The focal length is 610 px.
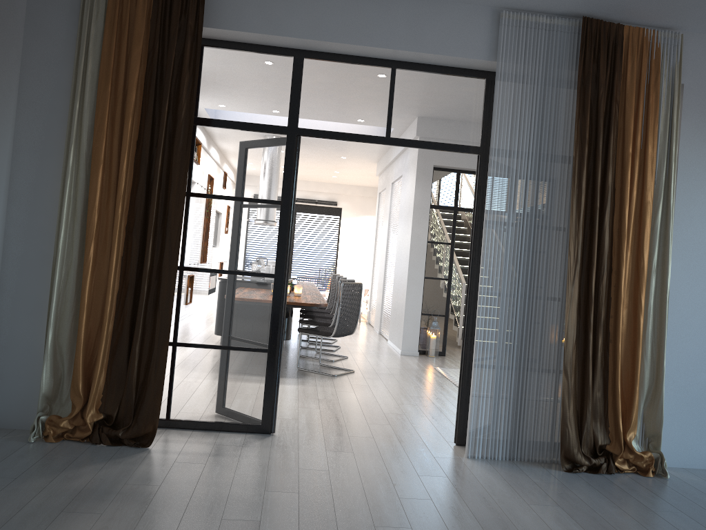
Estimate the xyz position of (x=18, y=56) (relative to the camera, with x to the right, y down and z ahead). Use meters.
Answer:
(-2.13, -1.22, 3.90)

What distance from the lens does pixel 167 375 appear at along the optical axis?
420 centimetres

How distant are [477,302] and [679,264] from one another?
4.72 ft

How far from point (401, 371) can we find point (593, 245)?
3617mm

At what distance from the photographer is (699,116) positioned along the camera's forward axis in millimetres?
4344

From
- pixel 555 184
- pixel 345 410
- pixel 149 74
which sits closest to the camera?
pixel 149 74

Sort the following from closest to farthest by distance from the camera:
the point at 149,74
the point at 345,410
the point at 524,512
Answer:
the point at 524,512 < the point at 149,74 < the point at 345,410

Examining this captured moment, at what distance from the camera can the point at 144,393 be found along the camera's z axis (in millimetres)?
3782

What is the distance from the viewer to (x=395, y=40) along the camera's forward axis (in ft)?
13.6

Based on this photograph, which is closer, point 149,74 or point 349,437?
point 149,74

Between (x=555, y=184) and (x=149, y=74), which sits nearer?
(x=149, y=74)

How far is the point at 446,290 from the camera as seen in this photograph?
8.83 m

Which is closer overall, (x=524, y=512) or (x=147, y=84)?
(x=524, y=512)

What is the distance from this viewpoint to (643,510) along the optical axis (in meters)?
3.42

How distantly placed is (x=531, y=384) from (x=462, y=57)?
227cm

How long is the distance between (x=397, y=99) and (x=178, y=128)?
1.54 m

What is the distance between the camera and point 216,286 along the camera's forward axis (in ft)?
13.9

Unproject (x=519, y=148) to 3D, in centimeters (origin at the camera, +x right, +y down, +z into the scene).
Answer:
(114, -68, 417)

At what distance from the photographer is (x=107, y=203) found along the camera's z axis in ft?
12.8

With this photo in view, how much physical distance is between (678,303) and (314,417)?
2811 mm

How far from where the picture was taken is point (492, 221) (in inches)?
164

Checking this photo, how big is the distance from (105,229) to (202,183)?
0.72 meters

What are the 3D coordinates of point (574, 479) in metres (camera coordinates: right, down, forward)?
(1.40, 1.45, 3.85)
